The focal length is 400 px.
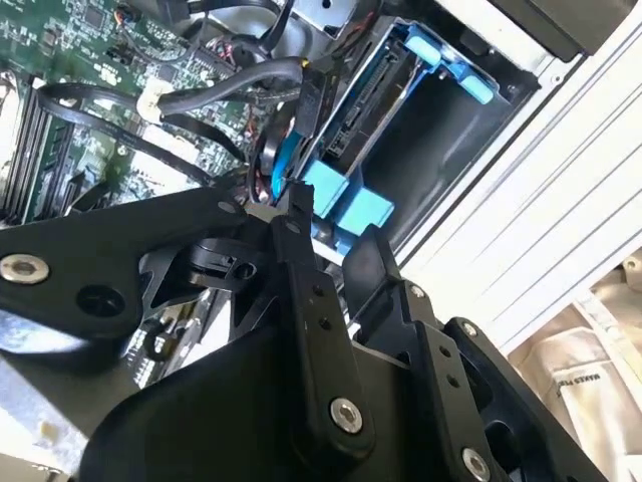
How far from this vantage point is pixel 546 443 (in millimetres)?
83

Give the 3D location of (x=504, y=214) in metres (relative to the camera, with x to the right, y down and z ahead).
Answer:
(0.180, -0.025, 0.386)

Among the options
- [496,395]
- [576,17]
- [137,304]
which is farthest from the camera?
[576,17]

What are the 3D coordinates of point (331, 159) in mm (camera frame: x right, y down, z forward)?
(6, -41, 204)

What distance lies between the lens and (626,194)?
0.374m

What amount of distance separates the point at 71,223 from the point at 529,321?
494mm

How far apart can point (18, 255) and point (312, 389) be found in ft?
0.171

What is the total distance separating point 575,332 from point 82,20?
0.699 m

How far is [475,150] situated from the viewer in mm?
199

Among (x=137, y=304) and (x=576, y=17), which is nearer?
(x=137, y=304)

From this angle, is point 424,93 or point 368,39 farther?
point 424,93

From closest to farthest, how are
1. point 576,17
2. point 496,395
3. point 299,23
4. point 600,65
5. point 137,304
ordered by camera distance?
point 137,304
point 496,395
point 576,17
point 299,23
point 600,65

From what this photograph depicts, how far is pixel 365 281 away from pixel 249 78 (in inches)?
3.11

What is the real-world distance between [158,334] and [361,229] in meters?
0.275

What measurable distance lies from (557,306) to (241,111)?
1.317 ft

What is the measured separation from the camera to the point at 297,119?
5.14 inches

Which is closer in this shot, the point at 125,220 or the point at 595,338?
the point at 125,220

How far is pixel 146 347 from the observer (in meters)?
0.391

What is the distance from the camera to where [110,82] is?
1.005 feet

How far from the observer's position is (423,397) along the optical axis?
3.16 inches

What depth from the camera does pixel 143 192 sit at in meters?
0.353

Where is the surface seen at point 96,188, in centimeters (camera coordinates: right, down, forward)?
(-17.9, -4.2, 31.7)

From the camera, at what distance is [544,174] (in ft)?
1.195
